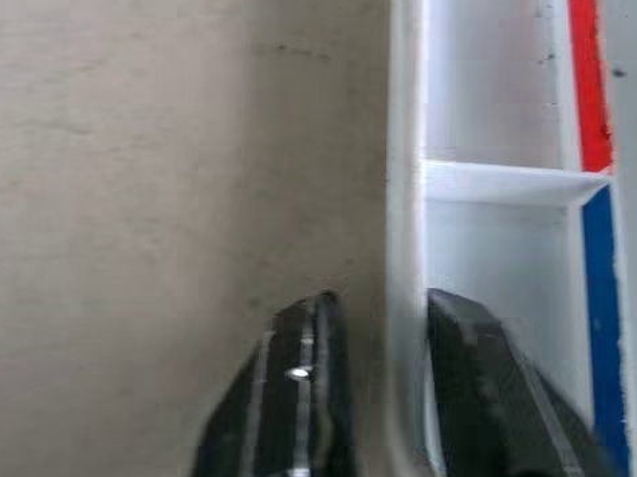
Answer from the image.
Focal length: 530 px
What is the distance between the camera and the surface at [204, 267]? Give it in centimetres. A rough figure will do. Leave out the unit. 11
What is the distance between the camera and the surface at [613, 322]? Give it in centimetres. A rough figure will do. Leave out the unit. 11
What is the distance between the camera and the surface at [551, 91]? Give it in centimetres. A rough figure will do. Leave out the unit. 12
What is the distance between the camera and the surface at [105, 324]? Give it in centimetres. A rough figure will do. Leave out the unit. 10
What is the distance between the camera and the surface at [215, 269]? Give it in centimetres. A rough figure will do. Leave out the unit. 11
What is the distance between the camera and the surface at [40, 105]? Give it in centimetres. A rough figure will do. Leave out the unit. 11
